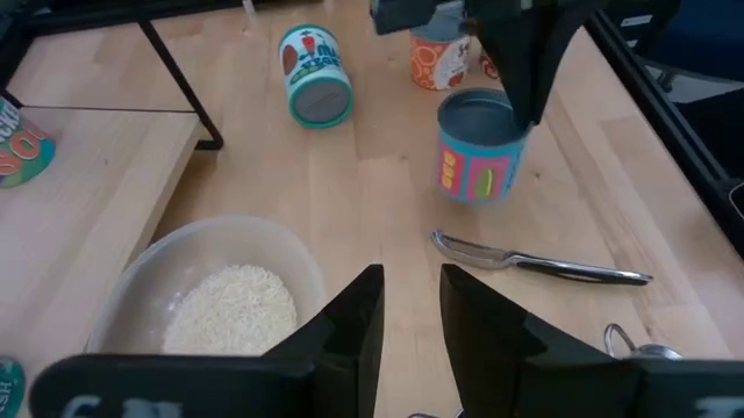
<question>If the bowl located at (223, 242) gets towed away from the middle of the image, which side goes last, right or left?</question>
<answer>right</answer>
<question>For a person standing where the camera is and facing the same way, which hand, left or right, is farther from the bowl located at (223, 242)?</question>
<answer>right</answer>
